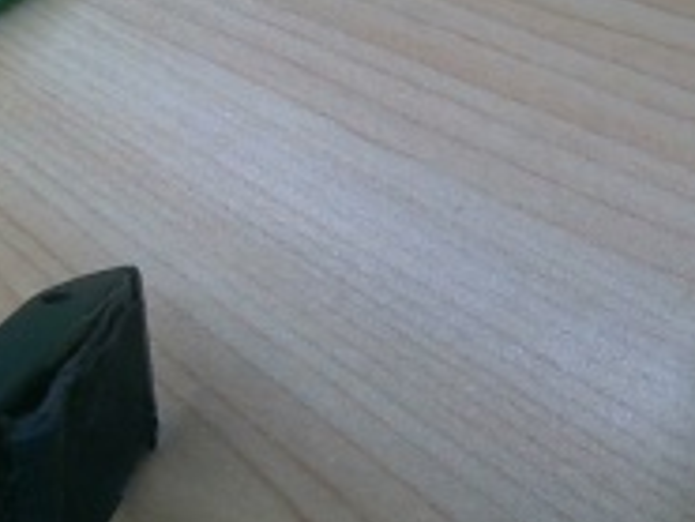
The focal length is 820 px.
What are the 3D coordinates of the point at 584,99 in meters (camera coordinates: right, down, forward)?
(0.037, -0.025, 0.126)

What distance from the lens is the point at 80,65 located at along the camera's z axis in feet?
0.442

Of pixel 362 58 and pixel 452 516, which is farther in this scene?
pixel 362 58

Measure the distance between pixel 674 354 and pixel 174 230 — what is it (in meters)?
0.072

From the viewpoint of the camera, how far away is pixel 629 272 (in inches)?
4.41

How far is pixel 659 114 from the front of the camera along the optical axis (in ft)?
0.406

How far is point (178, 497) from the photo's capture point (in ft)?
0.335

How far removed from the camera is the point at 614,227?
0.115 metres

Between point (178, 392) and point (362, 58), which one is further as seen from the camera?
point (362, 58)

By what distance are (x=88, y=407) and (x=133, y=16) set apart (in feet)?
0.279

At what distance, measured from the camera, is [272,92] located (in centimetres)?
13.0

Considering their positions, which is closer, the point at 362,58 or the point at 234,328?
the point at 234,328

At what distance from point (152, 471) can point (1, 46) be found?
3.04 inches

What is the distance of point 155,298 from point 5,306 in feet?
0.068

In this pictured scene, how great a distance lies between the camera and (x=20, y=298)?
0.381 feet

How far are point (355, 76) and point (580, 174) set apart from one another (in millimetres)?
39

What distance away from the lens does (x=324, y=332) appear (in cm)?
11.1

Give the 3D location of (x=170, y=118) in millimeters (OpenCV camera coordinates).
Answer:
(-27, -22, 129)

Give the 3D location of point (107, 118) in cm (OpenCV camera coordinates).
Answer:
(-3.7, -2.2, 13.0)

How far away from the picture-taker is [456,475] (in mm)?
101

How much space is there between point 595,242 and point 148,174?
67 mm
